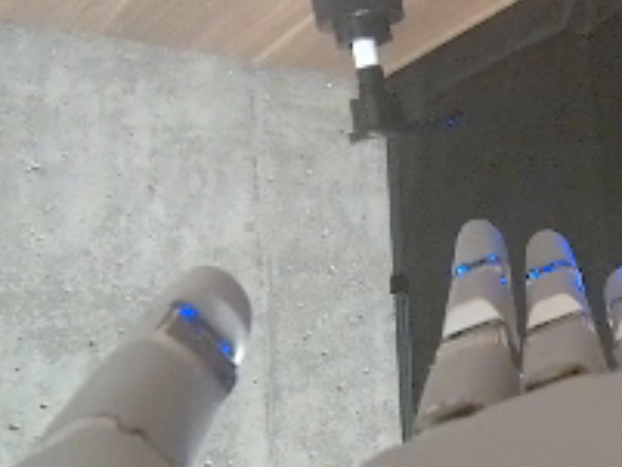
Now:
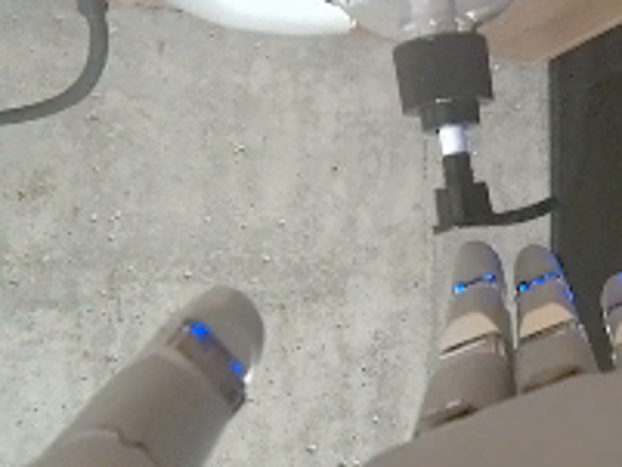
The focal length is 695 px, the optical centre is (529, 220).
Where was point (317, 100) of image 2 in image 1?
[128, 114]
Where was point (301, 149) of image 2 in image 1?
[112, 168]
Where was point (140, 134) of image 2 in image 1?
out of view
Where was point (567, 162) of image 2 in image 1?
[407, 177]
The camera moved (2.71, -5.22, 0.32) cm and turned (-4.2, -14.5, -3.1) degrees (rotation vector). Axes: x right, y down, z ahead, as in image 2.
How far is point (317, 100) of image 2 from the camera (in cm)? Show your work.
Match in image 1: (128, 114)
Lens distortion: small, but non-square pixels can throw off triangulation
Estimated depth ≈ 84.8 cm
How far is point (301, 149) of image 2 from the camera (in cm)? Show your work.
Match in image 1: (112, 168)
Lens distortion: small, but non-square pixels can throw off triangulation
Estimated depth ≈ 83.5 cm
